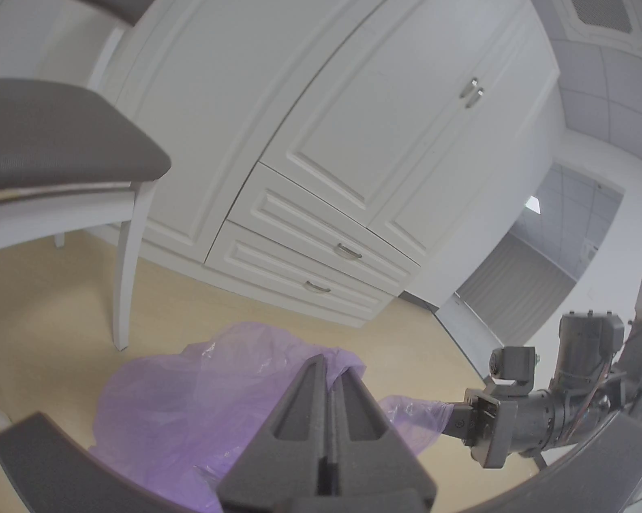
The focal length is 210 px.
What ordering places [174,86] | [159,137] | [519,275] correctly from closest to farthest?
[174,86] < [159,137] < [519,275]

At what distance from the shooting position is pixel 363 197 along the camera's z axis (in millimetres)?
623

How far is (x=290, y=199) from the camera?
56.7cm

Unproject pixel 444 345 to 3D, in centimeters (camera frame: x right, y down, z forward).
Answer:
(112.2, 82.5, 166.0)

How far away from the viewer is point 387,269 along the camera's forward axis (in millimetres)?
826

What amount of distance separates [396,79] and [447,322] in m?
2.838

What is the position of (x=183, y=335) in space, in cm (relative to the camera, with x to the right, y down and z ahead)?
(-36.0, 20.7, 47.3)

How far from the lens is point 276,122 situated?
17.56 inches

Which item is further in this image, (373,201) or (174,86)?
(373,201)

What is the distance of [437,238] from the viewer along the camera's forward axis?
2.673ft

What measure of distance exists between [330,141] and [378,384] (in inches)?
35.48

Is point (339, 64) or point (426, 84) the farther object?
point (426, 84)

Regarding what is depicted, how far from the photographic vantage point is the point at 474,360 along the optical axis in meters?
1.878

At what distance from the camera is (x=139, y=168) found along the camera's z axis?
16.5 centimetres

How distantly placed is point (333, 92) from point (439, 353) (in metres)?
1.807

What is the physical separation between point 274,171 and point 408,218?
484 mm

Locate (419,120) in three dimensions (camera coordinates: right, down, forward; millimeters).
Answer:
(290, -405, 516)

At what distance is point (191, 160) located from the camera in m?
0.441

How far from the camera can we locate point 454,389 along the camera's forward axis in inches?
43.66

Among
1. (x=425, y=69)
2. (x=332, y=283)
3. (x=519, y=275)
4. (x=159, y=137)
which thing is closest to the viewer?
(x=159, y=137)

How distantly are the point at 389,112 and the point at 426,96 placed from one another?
139mm

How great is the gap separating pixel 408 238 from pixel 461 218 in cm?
28.1
